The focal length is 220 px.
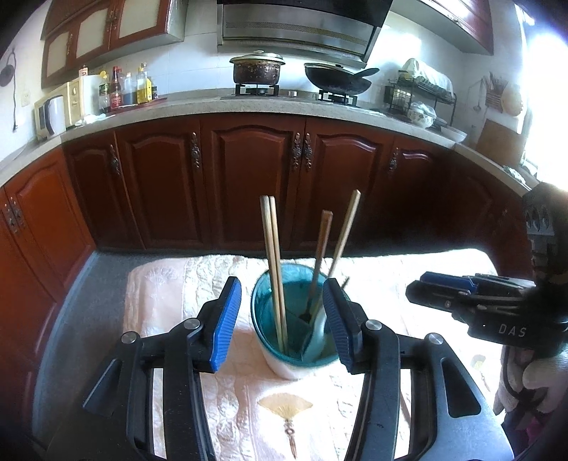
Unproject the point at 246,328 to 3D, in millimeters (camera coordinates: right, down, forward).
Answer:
(-53, 145, 305)

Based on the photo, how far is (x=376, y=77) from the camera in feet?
3.432

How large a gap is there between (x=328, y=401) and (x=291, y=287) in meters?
0.181

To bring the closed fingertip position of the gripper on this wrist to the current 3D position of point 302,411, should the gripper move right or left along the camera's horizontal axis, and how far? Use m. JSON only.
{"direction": "right", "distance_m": 0.029}

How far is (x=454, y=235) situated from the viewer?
0.853m

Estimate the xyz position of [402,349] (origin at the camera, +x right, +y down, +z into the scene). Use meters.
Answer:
(0.046, 0.045, 0.065)

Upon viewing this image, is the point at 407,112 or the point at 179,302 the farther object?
the point at 407,112

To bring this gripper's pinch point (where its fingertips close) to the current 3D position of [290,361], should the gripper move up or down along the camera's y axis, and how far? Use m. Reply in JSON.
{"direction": "down", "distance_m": 0.090}

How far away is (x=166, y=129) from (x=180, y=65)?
657 mm

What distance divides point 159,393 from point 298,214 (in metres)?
0.903

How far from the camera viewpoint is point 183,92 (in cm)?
101.7

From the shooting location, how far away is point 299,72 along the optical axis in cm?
102.5

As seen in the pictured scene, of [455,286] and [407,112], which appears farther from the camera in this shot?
[407,112]

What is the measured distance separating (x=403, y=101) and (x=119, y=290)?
196.1 cm

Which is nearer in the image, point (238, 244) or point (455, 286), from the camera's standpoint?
point (455, 286)

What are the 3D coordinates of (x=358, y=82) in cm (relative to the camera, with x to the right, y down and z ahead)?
(34.1, -66.6, 76.3)

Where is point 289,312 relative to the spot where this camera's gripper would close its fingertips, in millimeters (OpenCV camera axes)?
(10, 67, 134)

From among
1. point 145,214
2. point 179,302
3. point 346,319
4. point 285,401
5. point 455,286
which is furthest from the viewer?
point 145,214

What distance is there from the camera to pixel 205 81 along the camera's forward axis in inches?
39.78

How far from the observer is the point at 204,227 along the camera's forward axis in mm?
1014

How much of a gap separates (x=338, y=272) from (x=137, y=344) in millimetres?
349

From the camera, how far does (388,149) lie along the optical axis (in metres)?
0.825

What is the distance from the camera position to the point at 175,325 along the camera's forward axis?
0.282 meters

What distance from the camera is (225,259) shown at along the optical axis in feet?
1.199

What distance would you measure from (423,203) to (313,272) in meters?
1.080

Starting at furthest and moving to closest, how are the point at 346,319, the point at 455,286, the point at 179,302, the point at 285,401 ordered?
1. the point at 179,302
2. the point at 285,401
3. the point at 455,286
4. the point at 346,319

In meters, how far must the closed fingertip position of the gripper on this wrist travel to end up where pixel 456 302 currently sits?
0.158
